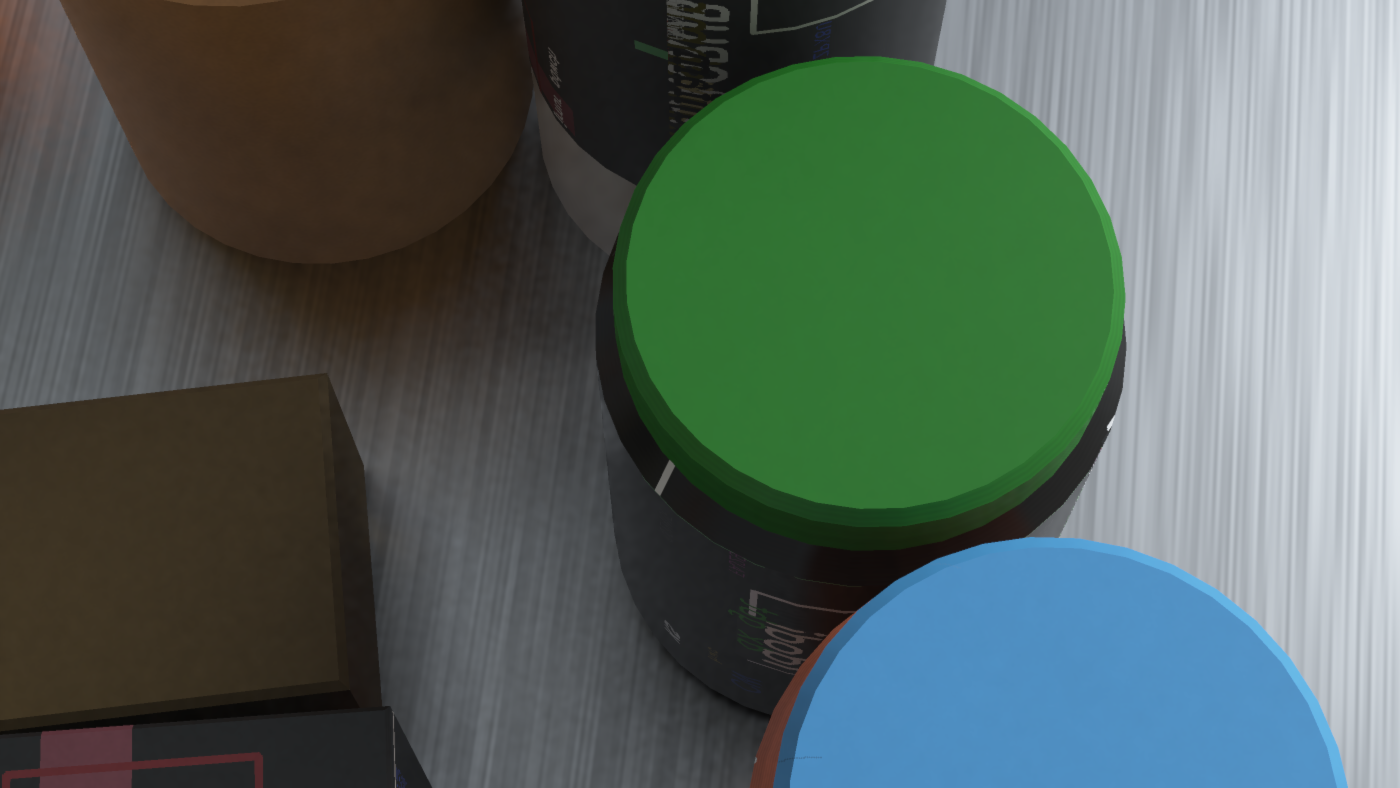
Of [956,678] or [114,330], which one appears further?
[114,330]

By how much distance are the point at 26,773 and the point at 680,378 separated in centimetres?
11.7

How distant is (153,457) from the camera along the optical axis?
39.5cm

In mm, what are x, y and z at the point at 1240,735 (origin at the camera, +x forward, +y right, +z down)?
(301, 68, 43)

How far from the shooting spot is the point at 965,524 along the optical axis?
333 millimetres

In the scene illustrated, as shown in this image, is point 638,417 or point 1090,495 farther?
point 1090,495

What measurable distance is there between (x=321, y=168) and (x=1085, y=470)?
15.5 centimetres

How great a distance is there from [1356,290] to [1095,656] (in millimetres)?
183

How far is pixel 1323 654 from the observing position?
17.14 inches

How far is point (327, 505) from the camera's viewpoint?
0.39 m

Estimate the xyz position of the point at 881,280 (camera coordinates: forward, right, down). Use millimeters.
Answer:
(337, 26, -16)

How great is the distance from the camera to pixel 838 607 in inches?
13.90

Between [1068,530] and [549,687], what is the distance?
101mm

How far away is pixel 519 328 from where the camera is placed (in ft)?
1.50

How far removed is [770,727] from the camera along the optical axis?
12.62 inches

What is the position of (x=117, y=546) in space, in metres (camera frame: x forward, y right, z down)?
(0.389, -0.096, 0.025)

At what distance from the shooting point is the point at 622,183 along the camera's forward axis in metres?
0.43

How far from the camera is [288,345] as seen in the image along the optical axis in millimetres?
457

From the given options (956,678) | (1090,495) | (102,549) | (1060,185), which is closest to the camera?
(956,678)

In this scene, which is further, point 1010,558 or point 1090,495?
point 1090,495

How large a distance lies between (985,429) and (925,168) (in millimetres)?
41

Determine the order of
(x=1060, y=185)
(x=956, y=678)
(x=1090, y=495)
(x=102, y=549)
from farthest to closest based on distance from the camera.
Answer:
(x=1090, y=495) → (x=102, y=549) → (x=1060, y=185) → (x=956, y=678)

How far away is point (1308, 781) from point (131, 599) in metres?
0.19
